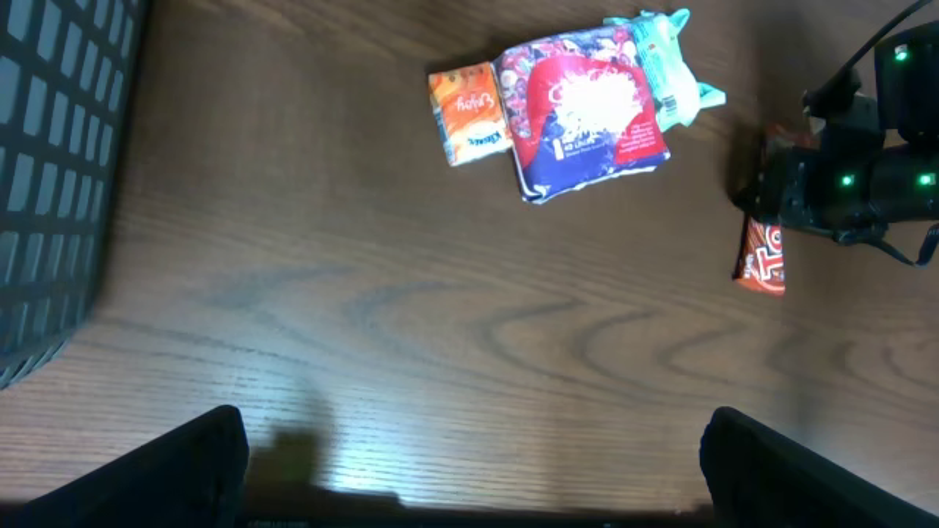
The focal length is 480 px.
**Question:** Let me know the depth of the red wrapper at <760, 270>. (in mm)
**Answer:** 489 mm

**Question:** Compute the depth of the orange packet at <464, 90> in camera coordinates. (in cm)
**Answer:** 39 cm

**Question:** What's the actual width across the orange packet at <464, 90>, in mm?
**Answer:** 54 mm

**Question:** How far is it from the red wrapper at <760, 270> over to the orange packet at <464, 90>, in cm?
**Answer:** 35 cm

